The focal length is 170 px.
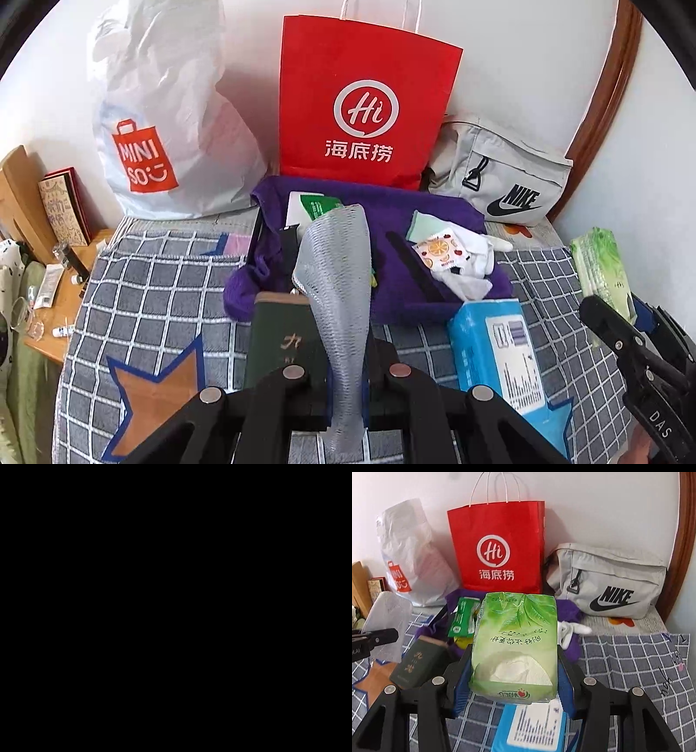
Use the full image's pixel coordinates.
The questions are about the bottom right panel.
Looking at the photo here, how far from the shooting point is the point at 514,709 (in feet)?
0.676

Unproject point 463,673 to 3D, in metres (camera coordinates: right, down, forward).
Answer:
(-0.033, 0.035, 0.086)

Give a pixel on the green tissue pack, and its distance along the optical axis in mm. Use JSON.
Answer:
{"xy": [515, 646], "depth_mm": 105}

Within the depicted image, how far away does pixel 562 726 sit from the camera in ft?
0.603

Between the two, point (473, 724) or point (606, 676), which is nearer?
point (473, 724)

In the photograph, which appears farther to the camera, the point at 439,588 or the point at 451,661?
the point at 439,588

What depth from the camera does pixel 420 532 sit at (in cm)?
33.5

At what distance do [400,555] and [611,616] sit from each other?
0.590 meters

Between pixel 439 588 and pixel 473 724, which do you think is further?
pixel 439 588

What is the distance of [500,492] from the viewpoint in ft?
1.304

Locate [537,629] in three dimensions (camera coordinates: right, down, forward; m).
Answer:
(0.009, 0.011, 0.111)

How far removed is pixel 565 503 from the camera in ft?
1.309

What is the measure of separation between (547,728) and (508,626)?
165 millimetres

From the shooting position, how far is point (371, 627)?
0.145 m

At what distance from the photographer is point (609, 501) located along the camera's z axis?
0.368 m

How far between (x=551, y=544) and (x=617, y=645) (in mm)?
338

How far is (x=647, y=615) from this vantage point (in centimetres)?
43.8

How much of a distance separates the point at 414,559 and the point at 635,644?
0.595 m
